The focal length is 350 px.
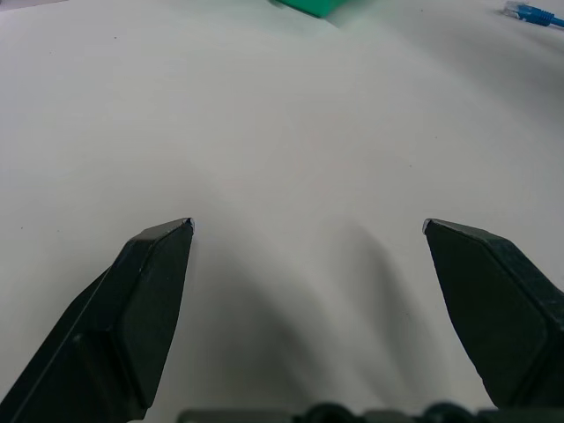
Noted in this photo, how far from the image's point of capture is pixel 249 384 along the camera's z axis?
98mm

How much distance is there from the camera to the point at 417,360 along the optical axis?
0.354 ft

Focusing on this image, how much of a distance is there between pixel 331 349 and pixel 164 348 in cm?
5.3

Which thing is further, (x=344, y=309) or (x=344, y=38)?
(x=344, y=38)

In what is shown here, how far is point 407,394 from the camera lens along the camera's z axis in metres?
0.10

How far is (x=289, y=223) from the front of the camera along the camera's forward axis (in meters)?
0.13

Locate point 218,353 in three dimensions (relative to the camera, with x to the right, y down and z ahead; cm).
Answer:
(-1.8, 4.1, 10.1)

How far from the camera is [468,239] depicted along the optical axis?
0.08 metres

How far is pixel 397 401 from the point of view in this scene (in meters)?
0.10

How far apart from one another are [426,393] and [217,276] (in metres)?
0.07

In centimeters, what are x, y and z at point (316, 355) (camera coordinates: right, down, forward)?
(1.1, 4.4, 10.6)

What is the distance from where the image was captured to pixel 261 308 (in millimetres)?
112

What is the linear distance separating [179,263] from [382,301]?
70 millimetres

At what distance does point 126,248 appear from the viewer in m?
0.07

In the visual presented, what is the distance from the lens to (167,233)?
0.08 metres

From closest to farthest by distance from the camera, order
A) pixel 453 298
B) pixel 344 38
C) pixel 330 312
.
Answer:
1. pixel 453 298
2. pixel 330 312
3. pixel 344 38

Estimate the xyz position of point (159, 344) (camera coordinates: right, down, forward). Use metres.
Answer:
(-0.027, 0.028, 0.075)

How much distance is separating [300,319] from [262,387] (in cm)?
2.4

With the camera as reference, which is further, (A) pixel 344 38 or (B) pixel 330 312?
(A) pixel 344 38

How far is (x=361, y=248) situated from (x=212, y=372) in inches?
2.66

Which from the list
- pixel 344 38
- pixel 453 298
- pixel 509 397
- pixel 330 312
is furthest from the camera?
pixel 344 38

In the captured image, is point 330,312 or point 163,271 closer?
point 163,271

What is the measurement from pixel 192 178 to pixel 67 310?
83 mm
